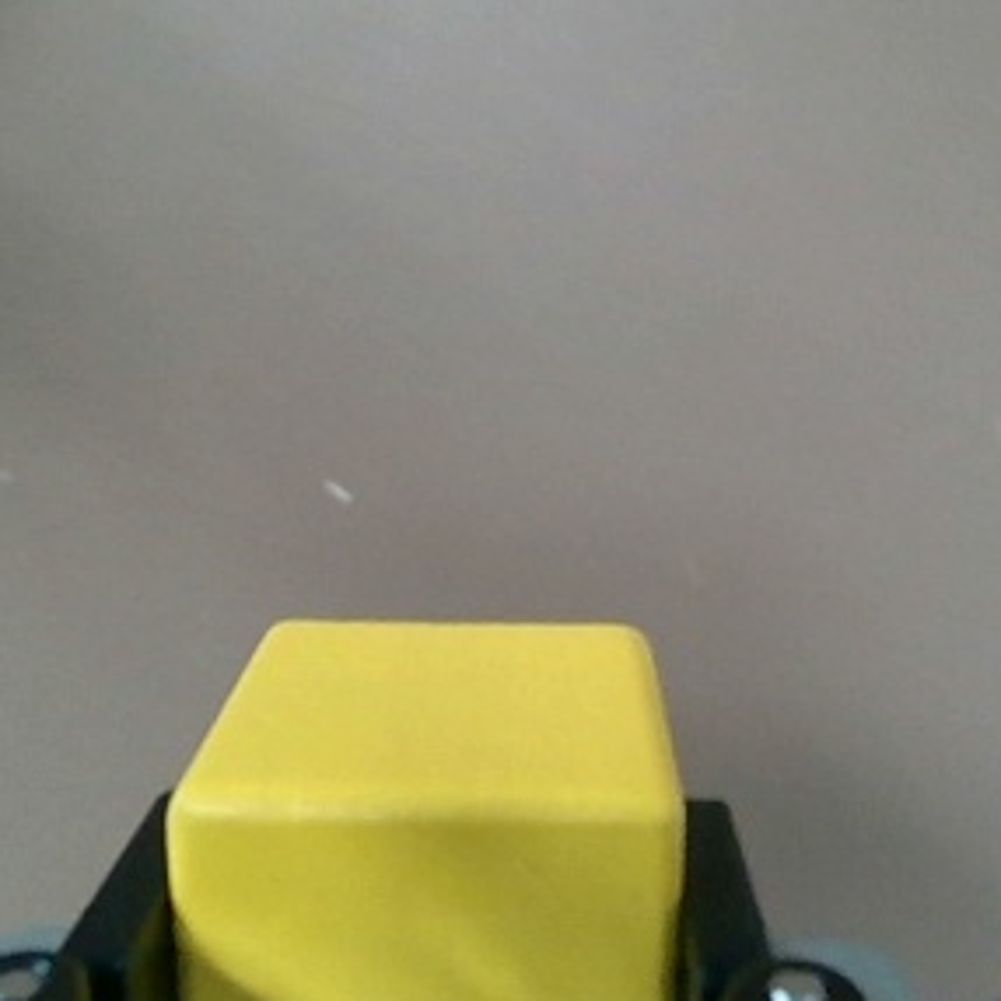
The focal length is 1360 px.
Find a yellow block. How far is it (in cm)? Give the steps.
Location: (428, 813)
Edge pixels: (180, 918), (673, 918)
Apparent size = 673 - 180 = 493 px
Real size ~ 4.9 cm
Distance from the camera = focal length * real size / apparent size = 1360 * 4.9 / 493 = 13.5 cm
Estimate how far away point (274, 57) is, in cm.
39.3
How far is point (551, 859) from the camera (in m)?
0.132
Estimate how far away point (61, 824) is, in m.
0.420
